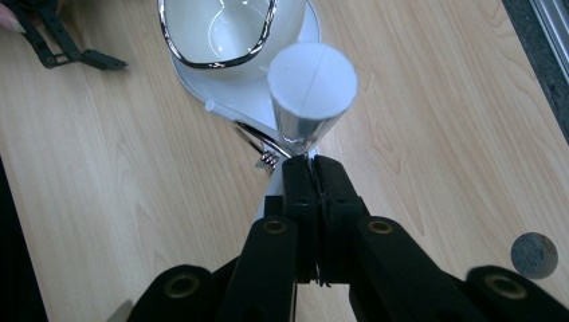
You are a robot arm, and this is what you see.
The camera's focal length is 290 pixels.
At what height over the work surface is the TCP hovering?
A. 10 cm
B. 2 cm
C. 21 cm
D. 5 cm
C.
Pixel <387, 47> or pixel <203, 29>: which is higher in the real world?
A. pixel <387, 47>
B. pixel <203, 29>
B.
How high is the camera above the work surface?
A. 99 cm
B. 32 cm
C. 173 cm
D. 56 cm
B.
